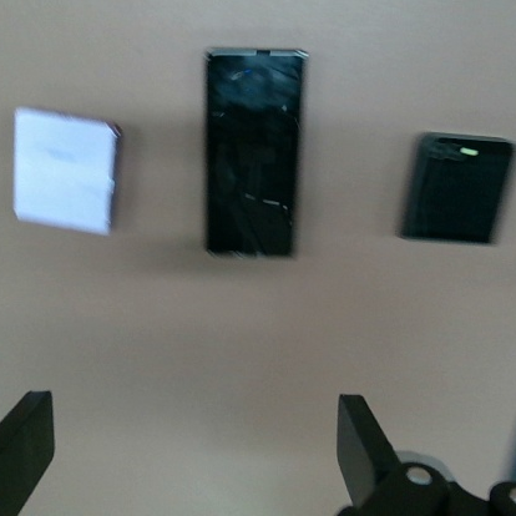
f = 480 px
To reach the long slim black phone at pixel (x=254, y=85), the small square black phone at pixel (x=460, y=173) would have to move horizontally in the image, toward the left.
Gripper direction (vertical, image) to get away from the small square black phone at pixel (x=460, y=173): down.
Vertical direction in the photo, the small square black phone at pixel (x=460, y=173) to the long slim black phone at pixel (x=254, y=85): up.
